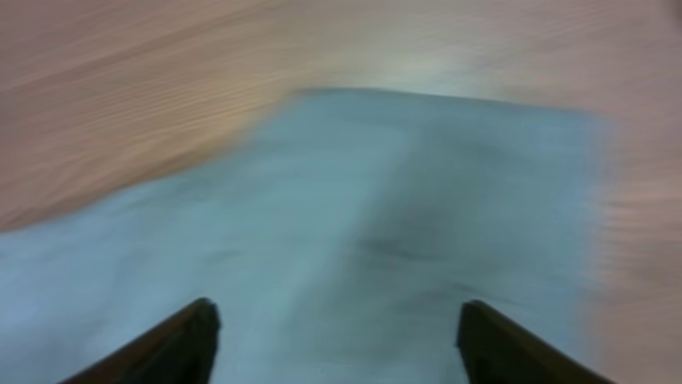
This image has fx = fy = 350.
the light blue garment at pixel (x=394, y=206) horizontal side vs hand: right
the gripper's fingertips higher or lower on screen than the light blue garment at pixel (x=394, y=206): lower
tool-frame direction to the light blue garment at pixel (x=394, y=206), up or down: down
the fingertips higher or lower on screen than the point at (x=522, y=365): higher
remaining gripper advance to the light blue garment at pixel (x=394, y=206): 169mm
